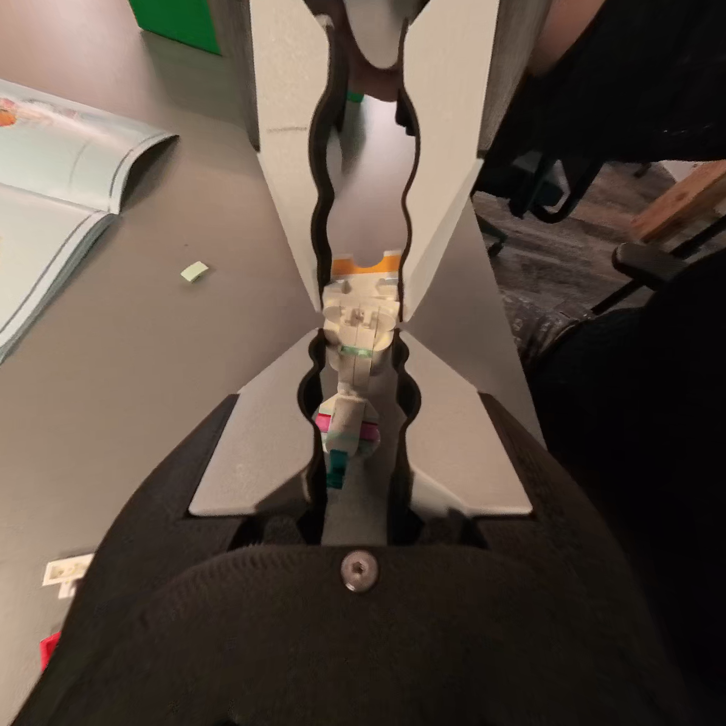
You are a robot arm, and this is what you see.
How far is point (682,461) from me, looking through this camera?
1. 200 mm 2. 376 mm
1
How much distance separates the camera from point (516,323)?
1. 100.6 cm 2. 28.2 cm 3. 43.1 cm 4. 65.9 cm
3
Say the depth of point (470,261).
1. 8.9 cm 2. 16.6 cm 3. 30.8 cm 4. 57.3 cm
3
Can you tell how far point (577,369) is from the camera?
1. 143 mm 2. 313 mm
2
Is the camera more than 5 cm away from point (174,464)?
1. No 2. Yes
2
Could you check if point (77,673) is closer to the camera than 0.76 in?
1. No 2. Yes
1
